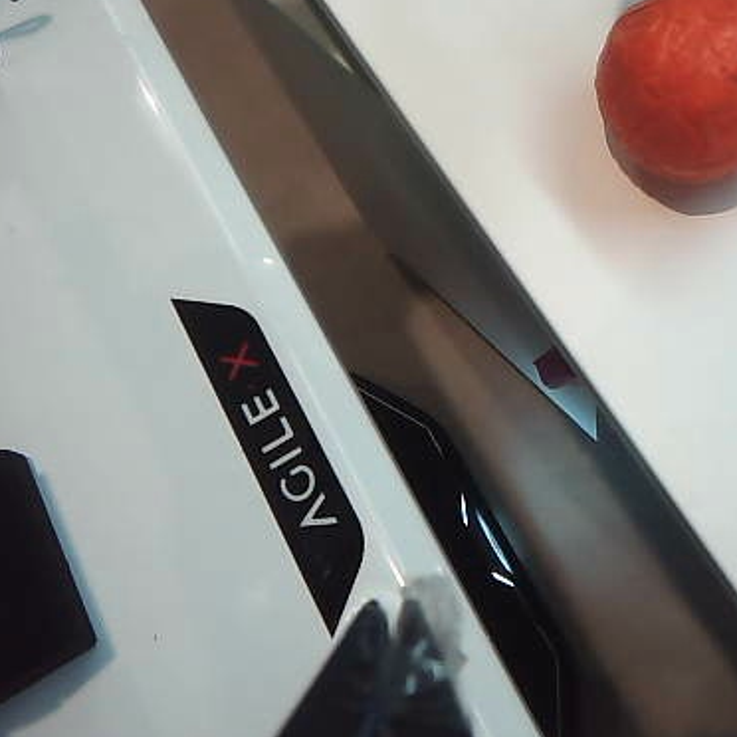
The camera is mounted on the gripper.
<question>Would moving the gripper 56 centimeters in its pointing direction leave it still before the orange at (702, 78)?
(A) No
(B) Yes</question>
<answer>(A)</answer>
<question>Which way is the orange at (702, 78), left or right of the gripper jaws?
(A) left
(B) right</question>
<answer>(B)</answer>
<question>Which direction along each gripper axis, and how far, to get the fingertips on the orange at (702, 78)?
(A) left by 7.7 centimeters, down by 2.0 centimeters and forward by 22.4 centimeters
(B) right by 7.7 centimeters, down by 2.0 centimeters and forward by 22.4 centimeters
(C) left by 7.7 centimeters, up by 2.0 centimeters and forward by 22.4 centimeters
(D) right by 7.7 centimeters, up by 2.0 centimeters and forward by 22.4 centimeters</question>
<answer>(B)</answer>
